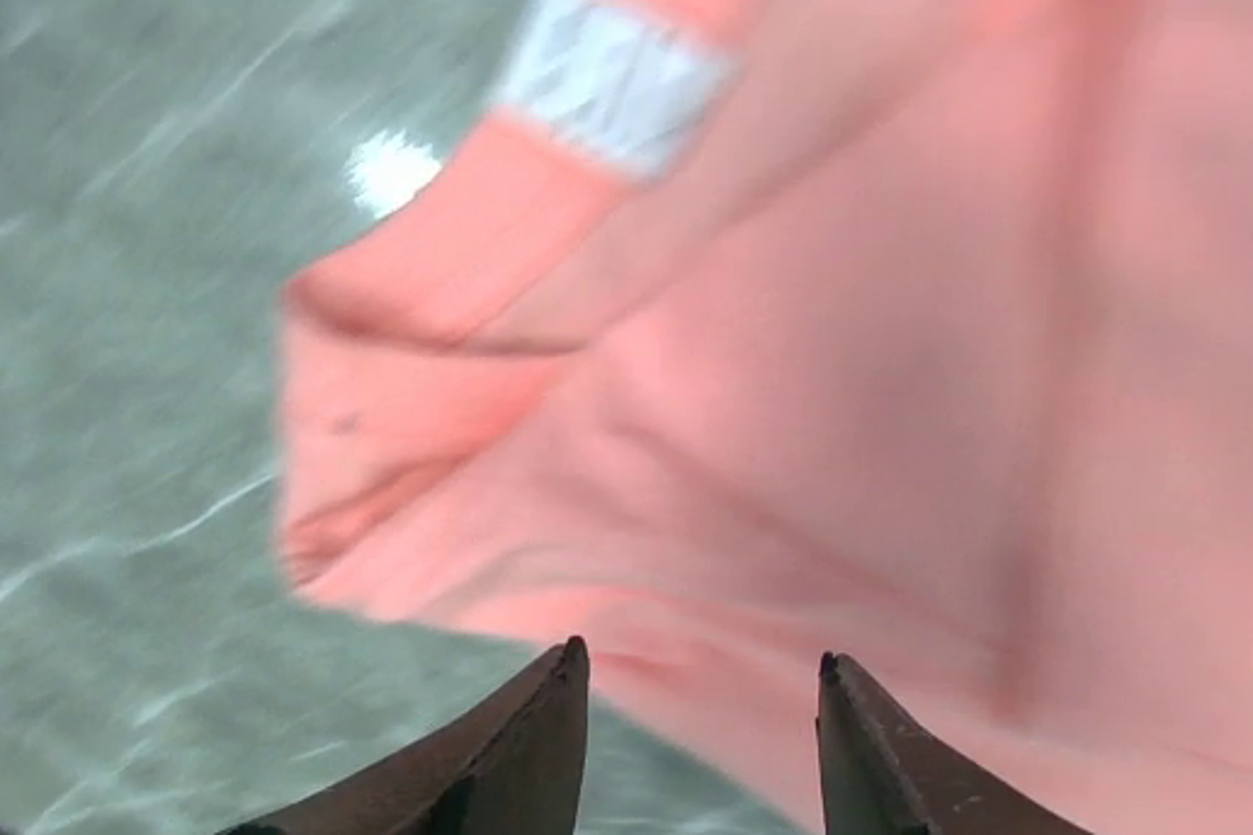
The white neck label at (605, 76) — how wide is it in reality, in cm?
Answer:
3.6 cm.
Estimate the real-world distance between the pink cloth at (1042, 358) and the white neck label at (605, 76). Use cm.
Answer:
10.2 cm.
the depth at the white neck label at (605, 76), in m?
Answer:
0.176 m.
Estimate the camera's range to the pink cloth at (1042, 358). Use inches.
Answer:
7.7 in.
